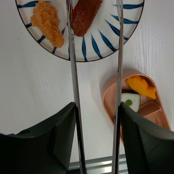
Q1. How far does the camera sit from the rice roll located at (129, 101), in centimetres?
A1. It's about 27 centimetres away.

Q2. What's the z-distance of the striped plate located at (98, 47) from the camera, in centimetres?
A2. Roughly 25 centimetres from the viewpoint.

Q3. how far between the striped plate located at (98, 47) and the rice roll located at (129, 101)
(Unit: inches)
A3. Around 5 inches.

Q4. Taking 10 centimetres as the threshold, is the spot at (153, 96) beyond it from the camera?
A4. yes

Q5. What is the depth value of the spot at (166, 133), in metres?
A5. 0.07 metres, roughly.

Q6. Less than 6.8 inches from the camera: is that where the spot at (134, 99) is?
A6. no

